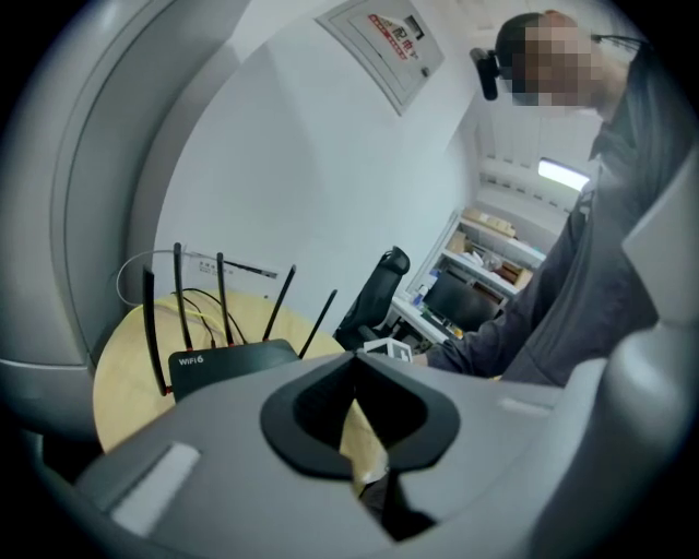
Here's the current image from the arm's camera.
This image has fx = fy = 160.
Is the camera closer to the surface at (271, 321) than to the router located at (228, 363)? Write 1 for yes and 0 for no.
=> 0
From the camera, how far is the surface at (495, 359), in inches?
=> 10.1 in, roughly.
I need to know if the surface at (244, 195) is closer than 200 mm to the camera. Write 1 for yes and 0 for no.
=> 0
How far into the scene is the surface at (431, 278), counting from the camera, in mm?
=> Roughly 1643 mm from the viewpoint.
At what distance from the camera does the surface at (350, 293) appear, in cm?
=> Somewhere near 85.3 cm.
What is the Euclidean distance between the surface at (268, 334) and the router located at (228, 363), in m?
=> The distance is about 0.114 m.
